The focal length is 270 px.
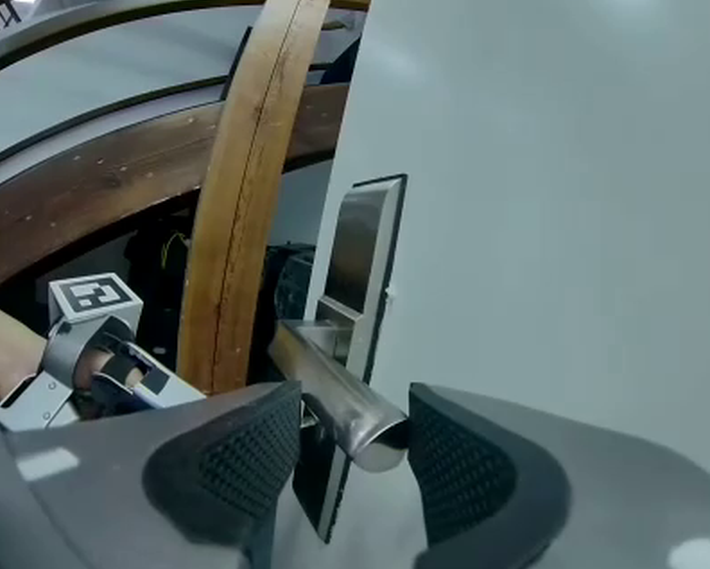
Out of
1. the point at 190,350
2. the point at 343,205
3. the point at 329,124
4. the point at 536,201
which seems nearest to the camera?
the point at 536,201

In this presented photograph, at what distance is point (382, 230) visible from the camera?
7.30 inches

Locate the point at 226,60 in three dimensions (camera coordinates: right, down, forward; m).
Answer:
(-1.008, -1.696, 1.571)

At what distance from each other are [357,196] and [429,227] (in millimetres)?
80

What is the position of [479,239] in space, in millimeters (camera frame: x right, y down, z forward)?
(64, -22, 131)

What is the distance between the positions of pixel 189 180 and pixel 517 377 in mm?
737

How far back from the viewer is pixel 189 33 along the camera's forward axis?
1.356 metres

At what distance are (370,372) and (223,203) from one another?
47.6 centimetres

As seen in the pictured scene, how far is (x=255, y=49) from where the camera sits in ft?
1.492

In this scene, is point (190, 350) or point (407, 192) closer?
point (407, 192)

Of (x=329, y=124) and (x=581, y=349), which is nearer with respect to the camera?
(x=581, y=349)

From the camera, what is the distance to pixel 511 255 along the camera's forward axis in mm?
115

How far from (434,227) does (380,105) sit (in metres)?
0.147

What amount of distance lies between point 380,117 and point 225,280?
46.4cm

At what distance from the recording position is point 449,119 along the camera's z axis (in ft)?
0.493

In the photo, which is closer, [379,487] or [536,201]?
[536,201]

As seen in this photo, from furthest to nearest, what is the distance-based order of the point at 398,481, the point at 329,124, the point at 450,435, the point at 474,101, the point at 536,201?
the point at 329,124 → the point at 398,481 → the point at 474,101 → the point at 536,201 → the point at 450,435

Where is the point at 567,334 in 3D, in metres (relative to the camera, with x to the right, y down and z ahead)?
(0.084, 0.022, 0.092)

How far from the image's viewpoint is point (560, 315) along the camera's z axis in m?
0.095

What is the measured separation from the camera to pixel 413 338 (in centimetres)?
16.4

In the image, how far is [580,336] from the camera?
88mm

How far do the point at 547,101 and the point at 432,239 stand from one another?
0.320 feet

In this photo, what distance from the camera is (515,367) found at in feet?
0.358
